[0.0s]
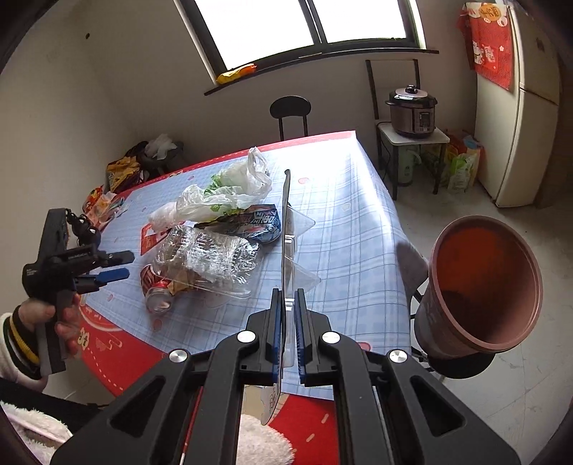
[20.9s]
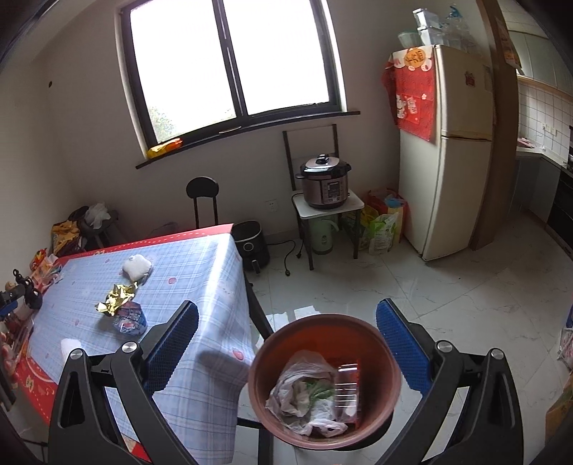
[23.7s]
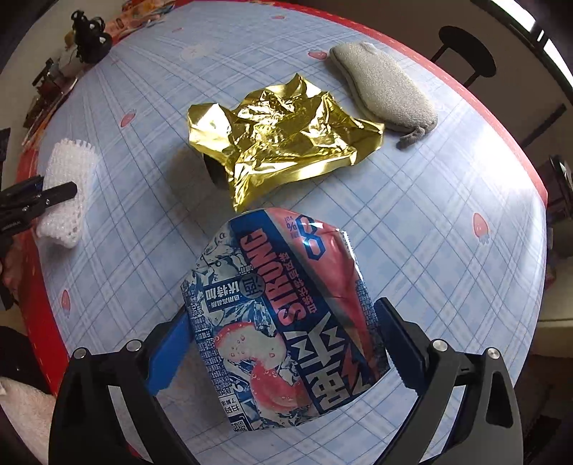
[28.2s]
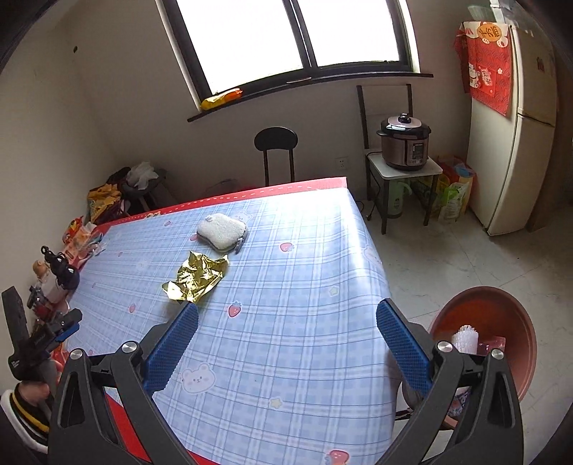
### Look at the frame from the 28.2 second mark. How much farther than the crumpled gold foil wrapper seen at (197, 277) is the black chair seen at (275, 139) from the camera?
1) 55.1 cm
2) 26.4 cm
1)

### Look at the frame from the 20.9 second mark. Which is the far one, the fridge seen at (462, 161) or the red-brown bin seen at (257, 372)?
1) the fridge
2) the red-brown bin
1)

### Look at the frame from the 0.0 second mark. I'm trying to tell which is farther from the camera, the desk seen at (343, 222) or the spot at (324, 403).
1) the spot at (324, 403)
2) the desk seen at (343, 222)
2)

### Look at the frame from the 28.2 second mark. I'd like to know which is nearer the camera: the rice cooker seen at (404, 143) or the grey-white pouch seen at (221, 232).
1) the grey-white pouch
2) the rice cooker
1)

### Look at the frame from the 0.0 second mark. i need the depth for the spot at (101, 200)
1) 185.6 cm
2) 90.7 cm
2)

